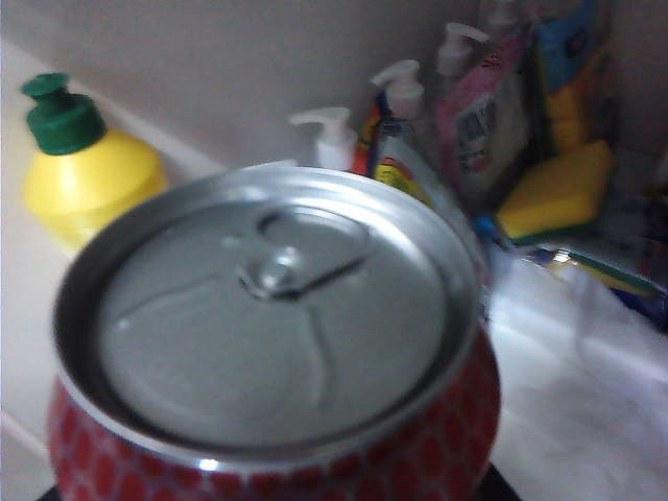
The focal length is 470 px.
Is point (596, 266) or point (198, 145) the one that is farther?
point (596, 266)

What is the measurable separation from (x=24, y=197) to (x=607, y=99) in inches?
18.89

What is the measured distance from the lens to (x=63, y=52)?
0.702 feet

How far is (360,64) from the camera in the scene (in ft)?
1.25

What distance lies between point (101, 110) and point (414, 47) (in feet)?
0.94

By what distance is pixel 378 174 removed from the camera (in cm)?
29.9

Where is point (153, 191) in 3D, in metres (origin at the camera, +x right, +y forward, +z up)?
(-0.086, 0.219, 0.026)

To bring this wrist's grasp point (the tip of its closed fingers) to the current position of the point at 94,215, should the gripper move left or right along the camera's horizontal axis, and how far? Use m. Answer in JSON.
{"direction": "left", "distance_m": 0.093}

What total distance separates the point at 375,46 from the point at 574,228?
0.21m

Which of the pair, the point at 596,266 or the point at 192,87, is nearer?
the point at 192,87

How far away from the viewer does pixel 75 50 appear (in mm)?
218

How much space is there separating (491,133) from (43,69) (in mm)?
321

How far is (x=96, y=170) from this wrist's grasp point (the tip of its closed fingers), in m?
0.15

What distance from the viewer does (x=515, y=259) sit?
1.251 ft

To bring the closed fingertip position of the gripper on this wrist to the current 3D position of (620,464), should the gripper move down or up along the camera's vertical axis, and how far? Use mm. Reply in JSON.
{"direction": "down", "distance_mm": 84}

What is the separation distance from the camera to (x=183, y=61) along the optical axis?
26.1 centimetres

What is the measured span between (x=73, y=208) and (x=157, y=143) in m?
0.08

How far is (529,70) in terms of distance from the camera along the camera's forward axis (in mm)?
409

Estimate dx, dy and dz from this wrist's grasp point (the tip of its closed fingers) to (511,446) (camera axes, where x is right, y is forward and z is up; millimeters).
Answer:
(115, 199, -85)

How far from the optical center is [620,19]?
1.446 feet

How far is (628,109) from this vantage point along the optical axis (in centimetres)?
47.5

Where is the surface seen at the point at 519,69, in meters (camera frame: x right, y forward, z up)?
(0.152, 0.404, 0.152)

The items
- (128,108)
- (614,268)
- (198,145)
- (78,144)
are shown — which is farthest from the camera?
(614,268)

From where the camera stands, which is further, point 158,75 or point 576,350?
point 576,350

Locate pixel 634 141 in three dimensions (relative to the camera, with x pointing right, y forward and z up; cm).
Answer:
(29.4, 47.7, 10.7)

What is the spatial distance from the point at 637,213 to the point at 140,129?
1.201ft

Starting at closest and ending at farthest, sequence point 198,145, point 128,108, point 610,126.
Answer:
point 128,108, point 198,145, point 610,126
